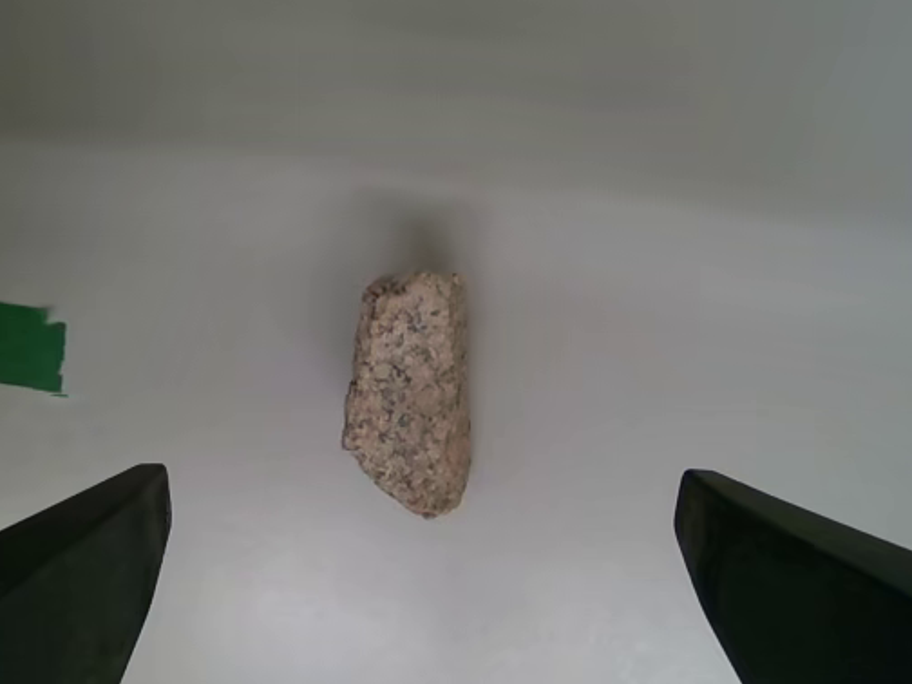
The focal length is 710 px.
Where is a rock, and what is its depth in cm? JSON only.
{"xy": [409, 420], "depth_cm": 17.5}
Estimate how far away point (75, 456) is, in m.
0.226
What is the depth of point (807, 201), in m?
0.183
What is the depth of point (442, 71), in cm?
19.0
